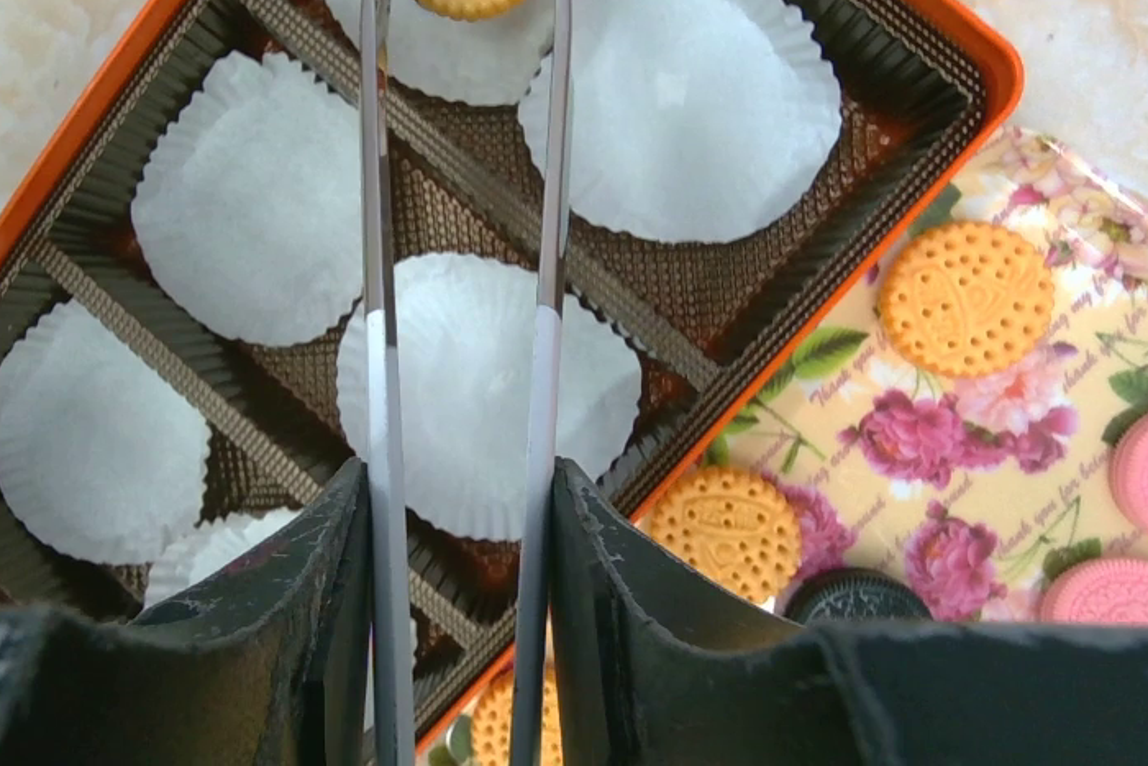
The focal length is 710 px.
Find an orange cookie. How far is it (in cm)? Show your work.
Pixel: (966, 286)
Edges: (966, 222), (966, 376)
Span in the image = 376 - 222 = 154 px
Actual span: about 4.7 cm
Distance from the camera = focal length * actual span / span in the image = 710 * 4.7 / 154 = 21.7 cm
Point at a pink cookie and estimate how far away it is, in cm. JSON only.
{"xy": [1145, 463], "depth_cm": 21.5}
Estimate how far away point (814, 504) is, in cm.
23.6
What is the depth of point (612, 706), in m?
0.074
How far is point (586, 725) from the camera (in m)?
0.091
